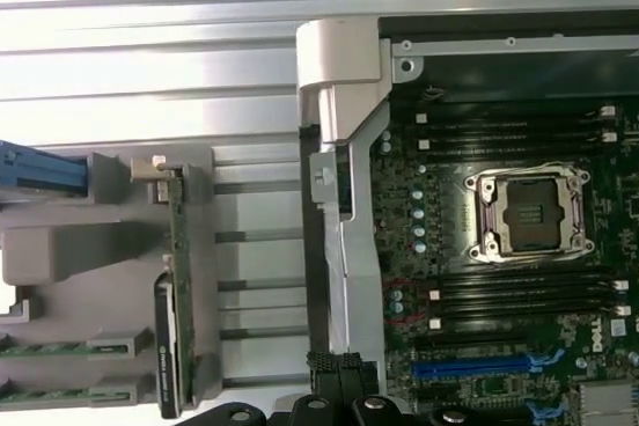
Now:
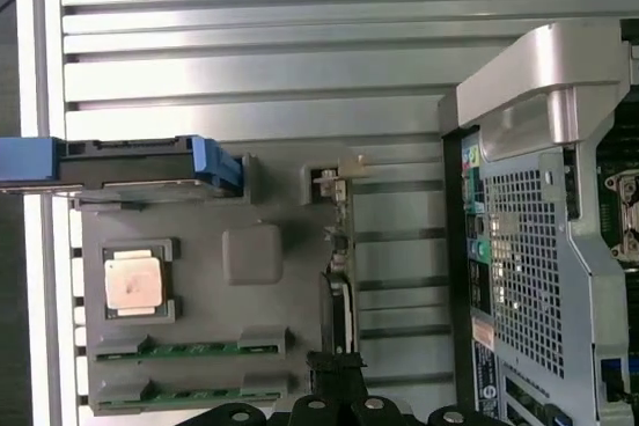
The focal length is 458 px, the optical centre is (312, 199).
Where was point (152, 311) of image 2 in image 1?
[6, 311]
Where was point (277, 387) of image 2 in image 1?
[126, 387]
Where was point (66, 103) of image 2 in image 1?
out of view
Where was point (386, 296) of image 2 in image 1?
[249, 296]
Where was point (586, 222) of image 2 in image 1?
[358, 223]
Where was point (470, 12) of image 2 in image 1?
[335, 11]
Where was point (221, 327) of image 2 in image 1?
[79, 326]
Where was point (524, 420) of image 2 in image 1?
hidden
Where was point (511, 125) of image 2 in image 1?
hidden
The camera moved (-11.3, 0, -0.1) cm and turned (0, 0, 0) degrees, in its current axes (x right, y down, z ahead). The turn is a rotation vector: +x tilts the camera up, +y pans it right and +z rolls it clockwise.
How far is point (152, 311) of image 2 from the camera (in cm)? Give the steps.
Match in image 1: (6, 311)
Lens distortion: small
Without the rotation = (6, 311) rotated by (0, 0, 0) degrees = (6, 311)
Disparity in x = 6 - 152 = -146 px
Pixels from centre = 6 - 312 = -306 px
Depth = (focal length * move right - pixels from centre * move ahead) / disparity = (458 * (-11.3) - (-306) * (-0.1)) / (-146) = (-5175.4 - 30.6) / (-146) = -5206 / (-146) = 35.7 cm
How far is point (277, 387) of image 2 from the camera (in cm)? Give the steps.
Match in image 1: (126, 387)
Lens distortion: small
Without the rotation = (126, 387) rotated by (0, 0, 0) degrees = (126, 387)
Disparity in x = 126 - 277 = -151 px
Pixels from centre = 126 - 312 = -186 px
Depth = (focal length * move right - pixels from centre * move ahead) / disparity = (458 * (-11.3) - (-186) * (-0.1)) / (-151) = (-5175.4 - 18.6) / (-151) = -5194 / (-151) = 34.4 cm
